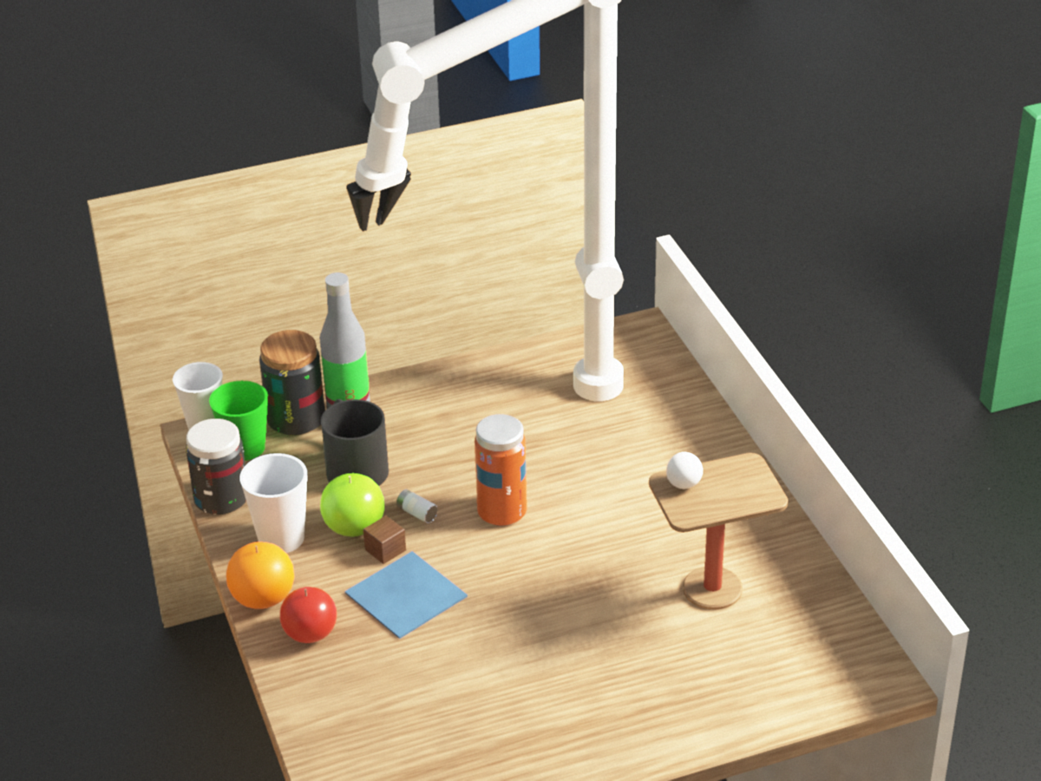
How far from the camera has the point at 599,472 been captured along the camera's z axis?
2.740 m

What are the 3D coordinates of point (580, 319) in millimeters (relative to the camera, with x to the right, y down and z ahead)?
(100, -117, 3440)

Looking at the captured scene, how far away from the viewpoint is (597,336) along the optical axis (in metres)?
2.802

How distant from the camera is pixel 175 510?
3.378 meters

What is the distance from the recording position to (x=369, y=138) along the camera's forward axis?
2.517m

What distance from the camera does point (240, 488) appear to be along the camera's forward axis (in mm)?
2677

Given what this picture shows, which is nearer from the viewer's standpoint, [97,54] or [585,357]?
[585,357]

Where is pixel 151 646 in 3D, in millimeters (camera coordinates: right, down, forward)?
(-620, 429, 3487)

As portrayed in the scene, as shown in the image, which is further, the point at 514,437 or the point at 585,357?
the point at 585,357

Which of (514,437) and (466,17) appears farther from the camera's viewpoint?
(466,17)

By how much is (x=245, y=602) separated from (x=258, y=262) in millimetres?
777

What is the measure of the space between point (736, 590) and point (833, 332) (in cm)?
166.5

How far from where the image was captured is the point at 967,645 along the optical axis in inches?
135.86

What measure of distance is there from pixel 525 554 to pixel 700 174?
2134mm

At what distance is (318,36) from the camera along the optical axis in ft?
16.843

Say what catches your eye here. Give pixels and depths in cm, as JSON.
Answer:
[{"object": "jar", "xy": [292, 382], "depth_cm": 275.0}, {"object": "cup", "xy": [197, 390], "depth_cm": 282.8}]

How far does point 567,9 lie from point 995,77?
8.754ft

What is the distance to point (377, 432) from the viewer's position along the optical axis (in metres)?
2.676
